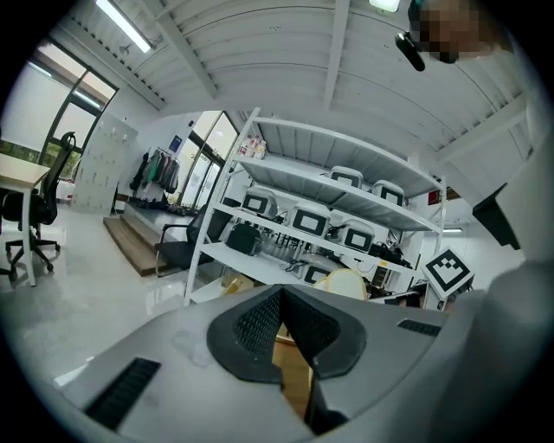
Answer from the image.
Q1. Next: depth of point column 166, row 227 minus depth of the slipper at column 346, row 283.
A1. Looks like 0.88 m.

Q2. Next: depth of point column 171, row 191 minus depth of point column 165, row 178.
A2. Looks like 0.41 m.

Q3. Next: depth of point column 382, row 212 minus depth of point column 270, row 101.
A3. Looks like -0.55 m.

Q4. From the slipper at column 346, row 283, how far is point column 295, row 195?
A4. approx 1.34 m

